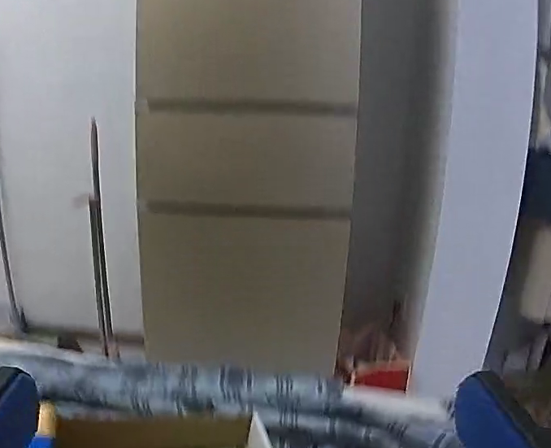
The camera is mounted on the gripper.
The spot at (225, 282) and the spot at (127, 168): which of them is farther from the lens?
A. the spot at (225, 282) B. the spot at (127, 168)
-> B
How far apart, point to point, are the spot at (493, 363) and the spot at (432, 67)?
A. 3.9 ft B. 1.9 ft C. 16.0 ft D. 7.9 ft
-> A
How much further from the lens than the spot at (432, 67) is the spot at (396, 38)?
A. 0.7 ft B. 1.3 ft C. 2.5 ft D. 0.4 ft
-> A
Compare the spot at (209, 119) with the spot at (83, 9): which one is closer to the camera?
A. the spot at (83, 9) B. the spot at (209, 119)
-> B
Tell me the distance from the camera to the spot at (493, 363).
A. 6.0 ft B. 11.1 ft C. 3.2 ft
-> A
